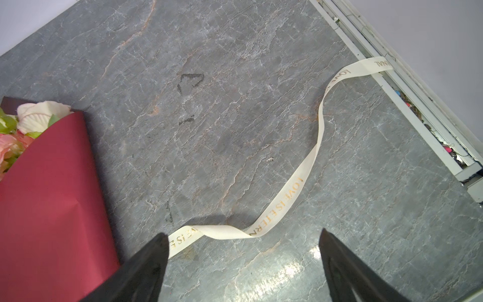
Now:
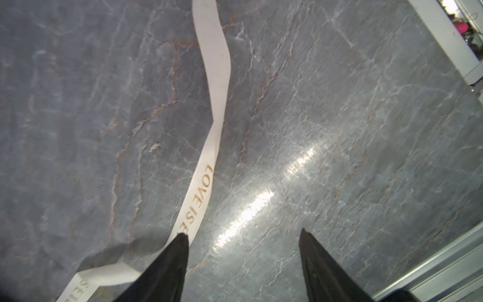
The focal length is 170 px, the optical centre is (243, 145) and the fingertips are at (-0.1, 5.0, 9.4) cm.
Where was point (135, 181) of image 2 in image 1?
[250, 175]
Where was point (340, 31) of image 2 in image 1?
[381, 132]
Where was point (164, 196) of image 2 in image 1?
[263, 190]
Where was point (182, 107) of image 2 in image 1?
[292, 143]
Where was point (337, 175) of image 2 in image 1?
[377, 209]
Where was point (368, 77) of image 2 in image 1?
[396, 157]
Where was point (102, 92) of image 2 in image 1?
[254, 125]
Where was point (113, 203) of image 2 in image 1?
[230, 185]
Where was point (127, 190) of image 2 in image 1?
[243, 179]
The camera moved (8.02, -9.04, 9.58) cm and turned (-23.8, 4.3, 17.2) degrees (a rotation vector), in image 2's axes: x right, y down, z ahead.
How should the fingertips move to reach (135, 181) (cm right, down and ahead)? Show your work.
In image 1: (250, 175)
Lens distortion: small
With the camera's turn undone = (250, 175) rotated by (23.8, -4.3, -17.2) degrees = (235, 103)
Shift in x = 235 - 135 = 100 px
Pixels from centre = 235 - 243 = -8 px
Depth = (focal length · move right - pixels from centre · move ahead) / shift = (170 · 8.02 - (-8) · 9.58) / 100 = (1363.4 - (-76.64)) / 100 = 1440.04 / 100 = 14.4 cm
Right of the camera ≈ -9.2 cm
Down from the camera ≈ 2.9 cm
From the fingertips = (right, down, depth) - fingertips = (-9.2, 2.9, 14.4) - (-0.1, 5.0, 9.4) = (-9.1, -2.1, 5.0) cm
Between the fingers? no
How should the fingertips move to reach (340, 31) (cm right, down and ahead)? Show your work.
In image 1: (381, 132)
Lens distortion: small
With the camera's turn undone = (381, 132) rotated by (23.8, -4.3, -17.2) degrees = (361, 12)
Shift in x = 361 - 340 = 21 px
Pixels from centre = 361 - 243 = 118 px
Depth = (focal length · move right - pixels from centre · move ahead) / shift = (170 · 8.02 - 118 · 9.58) / 21 = (1363.4 - 1130.44) / 21 = 232.96 / 21 = 11.1 cm
Right of the camera ≈ 6.3 cm
Down from the camera ≈ -7.0 cm
From the fingertips = (right, down, depth) - fingertips = (6.3, -7.0, 11.1) - (-0.1, 5.0, 9.4) = (6.4, -12.0, 1.7) cm
Between the fingers? no
